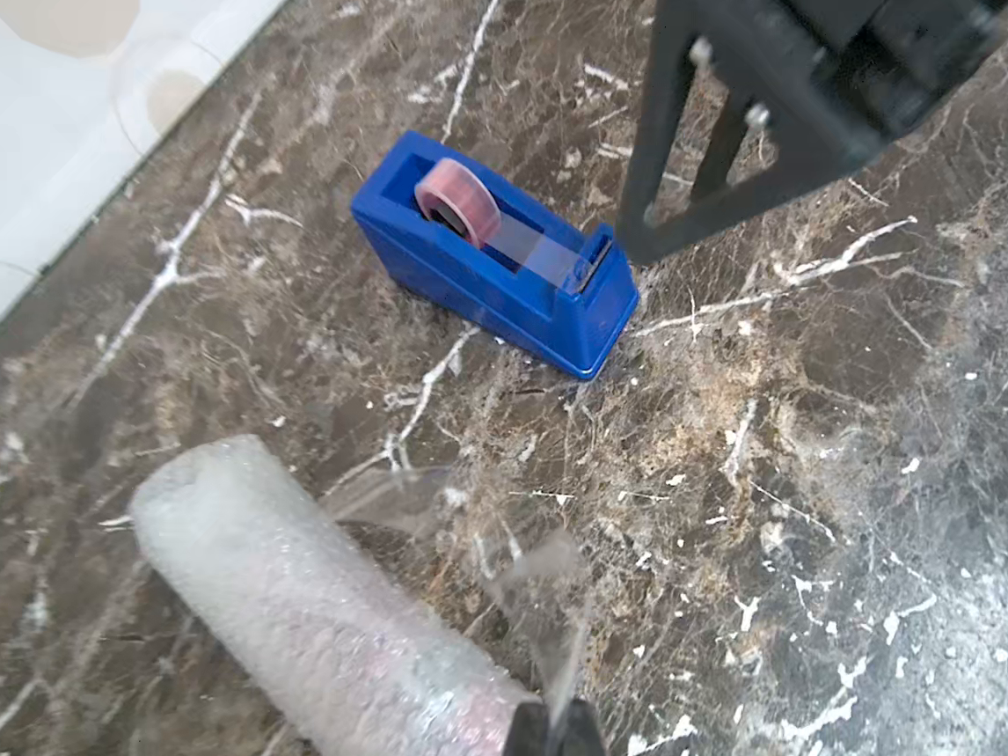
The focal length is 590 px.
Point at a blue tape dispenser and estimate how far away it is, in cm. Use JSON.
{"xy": [465, 238], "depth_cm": 31.5}
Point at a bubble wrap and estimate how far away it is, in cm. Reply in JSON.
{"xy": [390, 690], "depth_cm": 23.3}
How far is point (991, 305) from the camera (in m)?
0.32
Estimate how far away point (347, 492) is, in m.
0.33
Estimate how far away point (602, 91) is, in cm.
41.4
